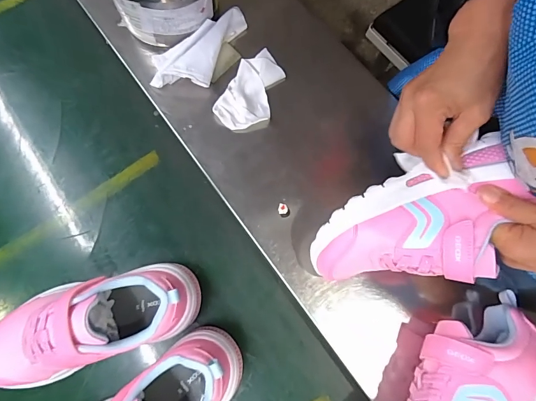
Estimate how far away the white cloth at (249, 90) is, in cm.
47.4
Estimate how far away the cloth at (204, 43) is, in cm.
48.5
